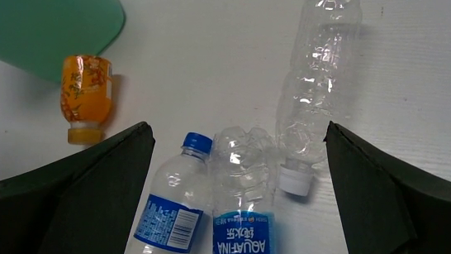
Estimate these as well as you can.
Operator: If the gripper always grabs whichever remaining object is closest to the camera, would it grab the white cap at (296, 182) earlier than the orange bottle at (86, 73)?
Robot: Yes.
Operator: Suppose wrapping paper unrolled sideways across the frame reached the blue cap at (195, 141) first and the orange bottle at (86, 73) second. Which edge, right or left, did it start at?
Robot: Right.
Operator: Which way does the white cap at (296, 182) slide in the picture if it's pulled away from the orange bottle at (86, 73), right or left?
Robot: Right.
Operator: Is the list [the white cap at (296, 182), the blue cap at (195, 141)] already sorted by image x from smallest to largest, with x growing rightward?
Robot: No.
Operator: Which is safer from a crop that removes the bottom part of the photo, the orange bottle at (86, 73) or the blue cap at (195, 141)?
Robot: The orange bottle.
